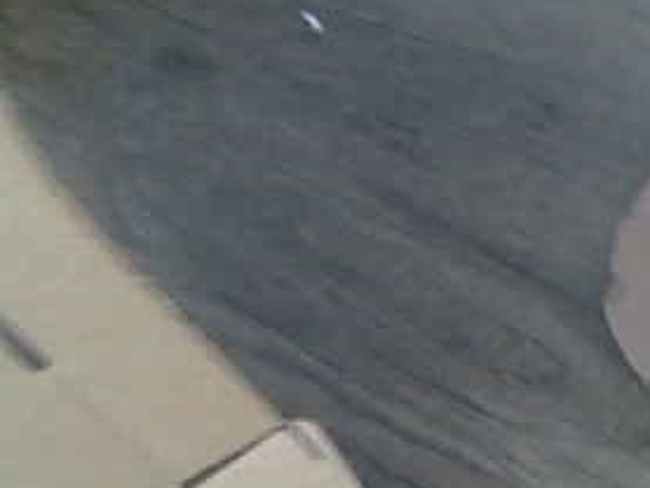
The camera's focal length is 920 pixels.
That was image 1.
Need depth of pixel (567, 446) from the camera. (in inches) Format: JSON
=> {"answer_in": 10.7}
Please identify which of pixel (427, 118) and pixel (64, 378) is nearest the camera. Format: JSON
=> {"answer": "pixel (64, 378)"}
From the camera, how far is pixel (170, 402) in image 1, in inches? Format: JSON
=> {"answer_in": 8.3}
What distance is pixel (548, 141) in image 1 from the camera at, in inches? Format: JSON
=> {"answer_in": 13.0}
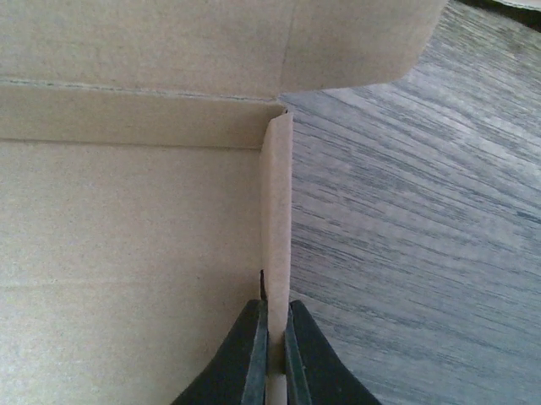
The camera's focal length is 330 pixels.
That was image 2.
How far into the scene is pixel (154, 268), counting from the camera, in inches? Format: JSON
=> {"answer_in": 3.9}
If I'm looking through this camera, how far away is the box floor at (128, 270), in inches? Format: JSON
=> {"answer_in": 3.8}
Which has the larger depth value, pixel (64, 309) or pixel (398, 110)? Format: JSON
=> {"answer": "pixel (398, 110)"}
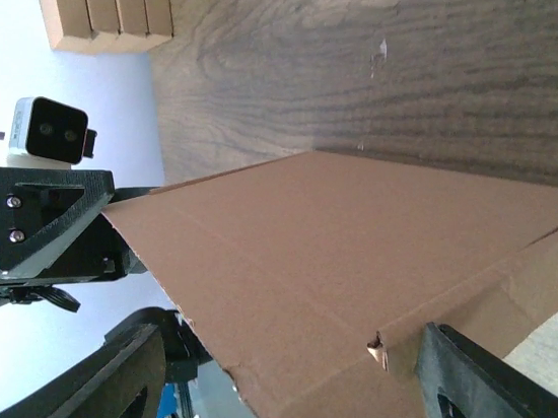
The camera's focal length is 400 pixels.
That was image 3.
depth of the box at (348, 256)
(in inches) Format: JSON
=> {"answer_in": 5.2}
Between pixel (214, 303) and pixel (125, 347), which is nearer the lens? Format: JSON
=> {"answer": "pixel (125, 347)"}
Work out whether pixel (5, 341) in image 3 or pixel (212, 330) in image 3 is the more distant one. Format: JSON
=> {"answer": "pixel (5, 341) in image 3"}
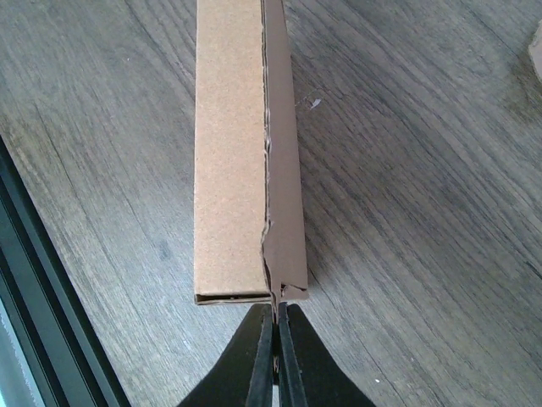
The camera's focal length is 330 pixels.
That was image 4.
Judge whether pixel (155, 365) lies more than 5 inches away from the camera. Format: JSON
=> {"answer": true}
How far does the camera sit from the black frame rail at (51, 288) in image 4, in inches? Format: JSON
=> {"answer_in": 11.4}
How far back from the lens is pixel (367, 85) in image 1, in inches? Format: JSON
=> {"answer_in": 14.8}
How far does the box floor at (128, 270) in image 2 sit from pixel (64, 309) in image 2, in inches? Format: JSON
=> {"answer_in": 0.8}
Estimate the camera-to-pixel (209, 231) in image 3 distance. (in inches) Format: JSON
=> {"answer_in": 6.6}
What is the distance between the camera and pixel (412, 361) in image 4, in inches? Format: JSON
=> {"answer_in": 8.8}
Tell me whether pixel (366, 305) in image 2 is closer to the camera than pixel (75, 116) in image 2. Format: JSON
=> {"answer": false}
